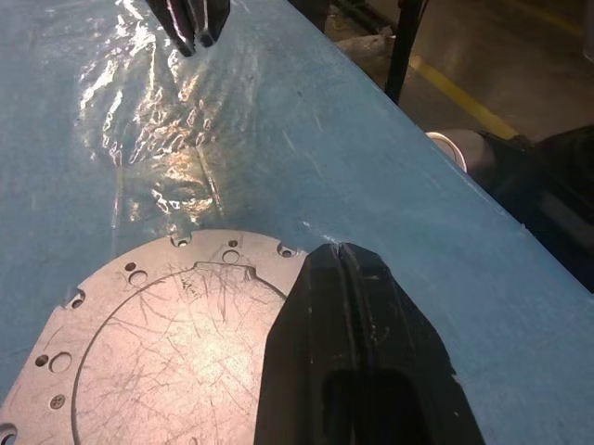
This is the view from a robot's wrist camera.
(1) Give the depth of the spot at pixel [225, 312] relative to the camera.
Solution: 11.8 cm from the camera.
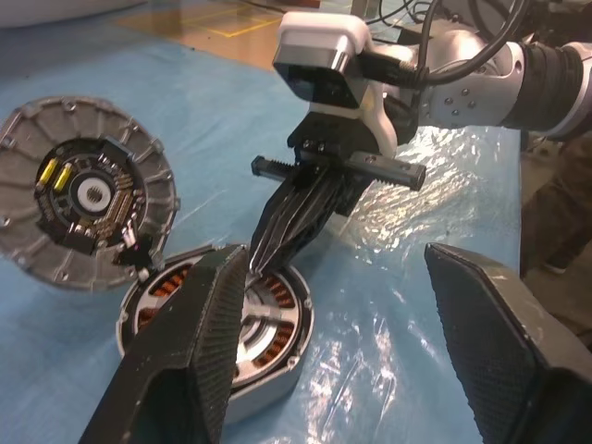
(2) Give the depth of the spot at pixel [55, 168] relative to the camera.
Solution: 16.0 cm from the camera.
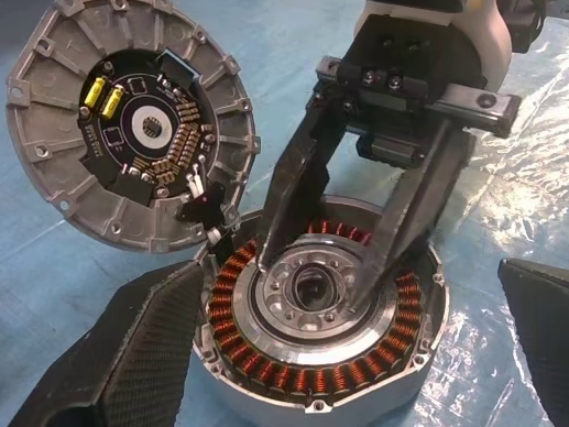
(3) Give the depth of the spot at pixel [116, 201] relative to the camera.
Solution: 14.7 cm from the camera.
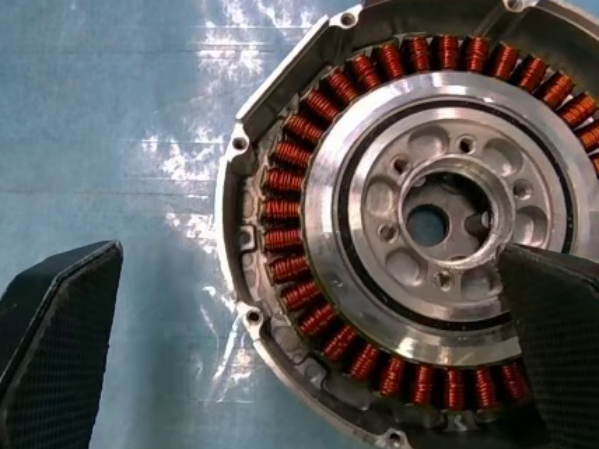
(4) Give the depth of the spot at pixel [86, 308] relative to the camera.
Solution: 8.0 cm from the camera.
